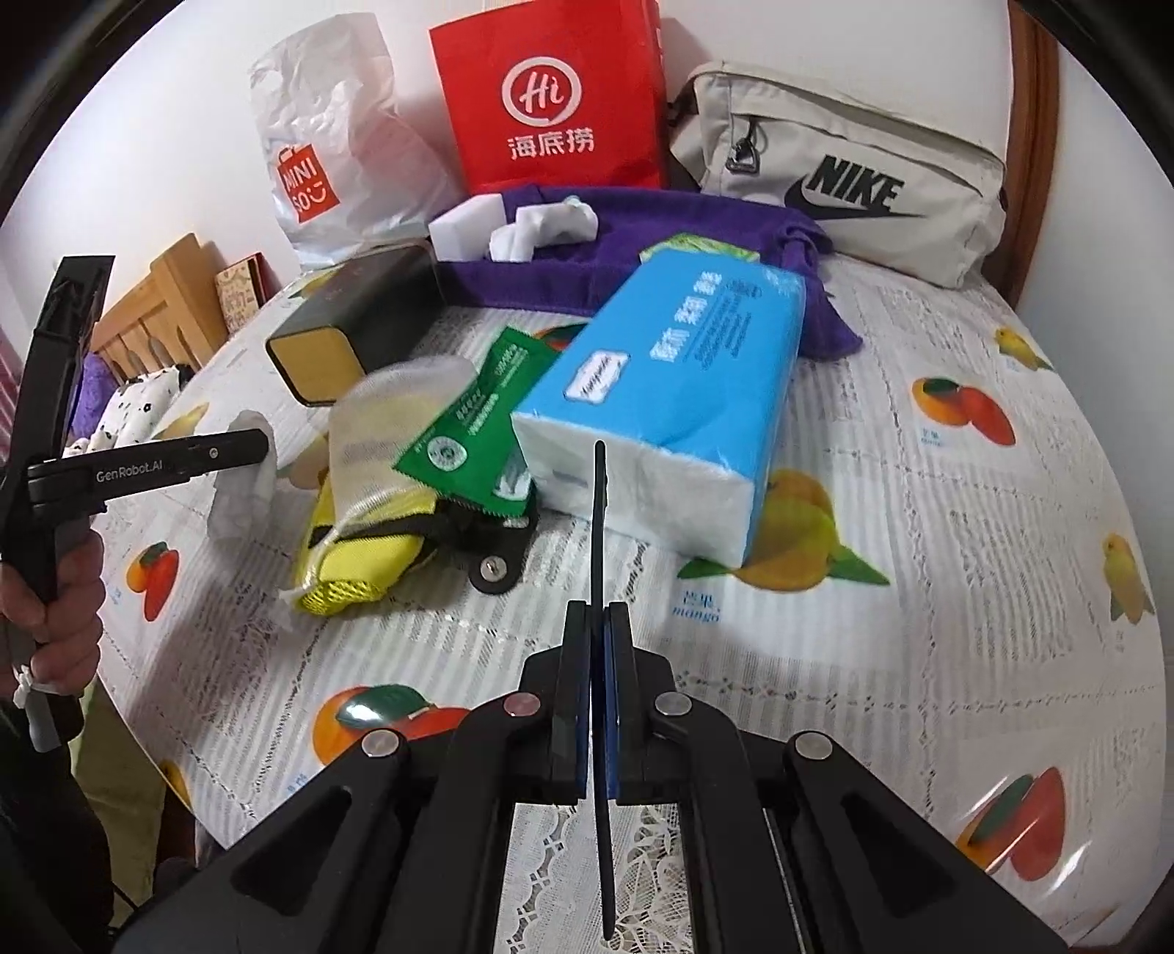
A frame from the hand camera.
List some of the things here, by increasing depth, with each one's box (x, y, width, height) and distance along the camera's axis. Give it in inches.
- yellow black pouch: [286, 474, 251, 142]; 5.8 in
- blue tissue pack: [512, 250, 294, 317]; 5.9 in
- green packet: [395, 328, 163, 189]; 7.2 in
- black box: [266, 241, 178, 165]; 9.2 in
- purple towel: [438, 186, 424, 174]; 10.6 in
- green packet: [640, 233, 120, 30]; 11.4 in
- white sponge block: [429, 194, 77, 67]; 12.6 in

